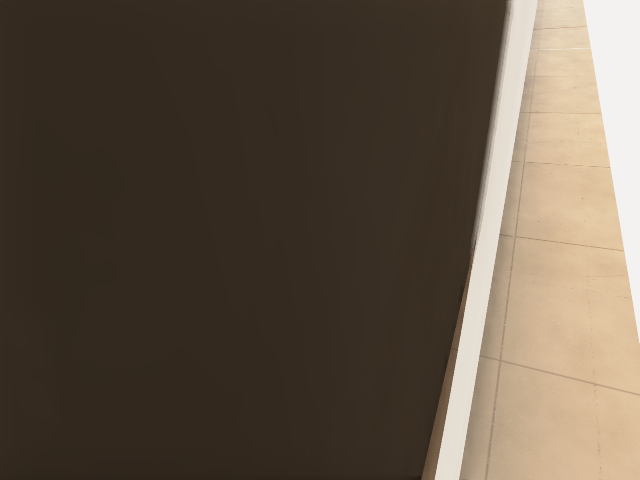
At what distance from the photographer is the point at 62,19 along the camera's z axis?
2.64 inches

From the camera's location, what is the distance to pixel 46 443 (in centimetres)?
7.6

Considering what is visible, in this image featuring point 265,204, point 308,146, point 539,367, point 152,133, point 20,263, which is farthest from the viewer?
point 539,367

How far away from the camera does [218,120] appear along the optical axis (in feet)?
0.347

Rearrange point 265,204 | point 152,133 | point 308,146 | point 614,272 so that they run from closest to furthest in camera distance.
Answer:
point 152,133 < point 265,204 < point 308,146 < point 614,272

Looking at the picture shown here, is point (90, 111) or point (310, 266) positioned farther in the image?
point (310, 266)

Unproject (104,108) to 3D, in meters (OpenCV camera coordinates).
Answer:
(-0.041, -0.025, 0.076)

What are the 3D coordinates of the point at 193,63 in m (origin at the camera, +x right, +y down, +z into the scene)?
(-0.030, -0.041, 0.095)

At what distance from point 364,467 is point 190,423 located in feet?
0.857

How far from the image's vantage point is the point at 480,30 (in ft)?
1.981

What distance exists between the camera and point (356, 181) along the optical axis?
0.686ft

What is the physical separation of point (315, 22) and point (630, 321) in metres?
1.233

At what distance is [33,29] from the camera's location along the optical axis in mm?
63

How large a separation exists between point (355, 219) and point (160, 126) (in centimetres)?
13.9

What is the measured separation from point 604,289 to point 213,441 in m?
1.300

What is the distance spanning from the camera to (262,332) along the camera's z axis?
0.471 ft

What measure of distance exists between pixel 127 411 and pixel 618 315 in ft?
4.196

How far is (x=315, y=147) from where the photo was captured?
0.525 feet

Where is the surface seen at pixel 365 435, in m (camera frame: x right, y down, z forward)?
(0.035, 0.151, 0.313)

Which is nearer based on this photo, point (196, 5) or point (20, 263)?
point (20, 263)

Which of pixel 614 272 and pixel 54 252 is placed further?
pixel 614 272

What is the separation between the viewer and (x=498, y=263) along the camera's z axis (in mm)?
1263

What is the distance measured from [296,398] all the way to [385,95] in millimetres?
169
